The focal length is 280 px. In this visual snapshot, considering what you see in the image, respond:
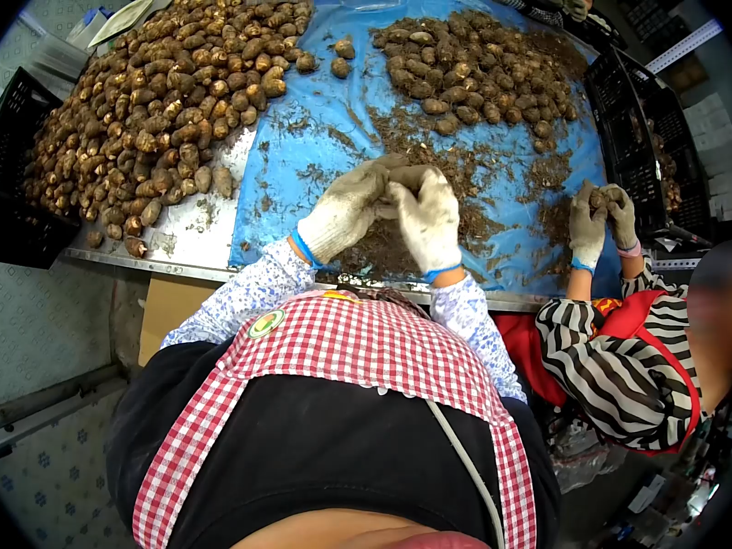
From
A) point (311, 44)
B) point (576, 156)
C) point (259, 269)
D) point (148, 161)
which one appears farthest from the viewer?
point (576, 156)

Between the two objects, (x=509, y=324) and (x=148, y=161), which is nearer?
(x=148, y=161)

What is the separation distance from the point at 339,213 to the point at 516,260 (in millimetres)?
426

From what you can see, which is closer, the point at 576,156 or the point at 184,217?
the point at 184,217

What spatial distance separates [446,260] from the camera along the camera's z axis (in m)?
0.32

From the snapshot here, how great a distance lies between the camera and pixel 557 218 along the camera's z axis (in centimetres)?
54.6

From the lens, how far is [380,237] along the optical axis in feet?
1.71

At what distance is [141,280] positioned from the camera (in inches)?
46.88

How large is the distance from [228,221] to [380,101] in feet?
1.36

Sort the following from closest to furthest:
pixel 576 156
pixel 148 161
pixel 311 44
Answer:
pixel 148 161 → pixel 311 44 → pixel 576 156

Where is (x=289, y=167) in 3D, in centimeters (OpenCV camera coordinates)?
(-15.3, -21.4, 52.1)

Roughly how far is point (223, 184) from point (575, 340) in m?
0.72

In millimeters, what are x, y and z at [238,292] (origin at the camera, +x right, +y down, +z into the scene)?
(-157, 23, 322)

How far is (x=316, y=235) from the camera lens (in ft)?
1.08

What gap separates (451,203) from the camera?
31.0 cm

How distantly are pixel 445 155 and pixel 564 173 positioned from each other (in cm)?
35.0

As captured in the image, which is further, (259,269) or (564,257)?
(564,257)

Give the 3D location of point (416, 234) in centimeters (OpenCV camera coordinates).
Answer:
(5.7, -4.6, 31.6)

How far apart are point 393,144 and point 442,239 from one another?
12.34 inches

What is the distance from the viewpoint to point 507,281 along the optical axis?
542 millimetres

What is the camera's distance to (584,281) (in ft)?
1.33

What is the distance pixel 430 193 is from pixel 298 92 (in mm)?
442

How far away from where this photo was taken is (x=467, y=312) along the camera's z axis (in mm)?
329
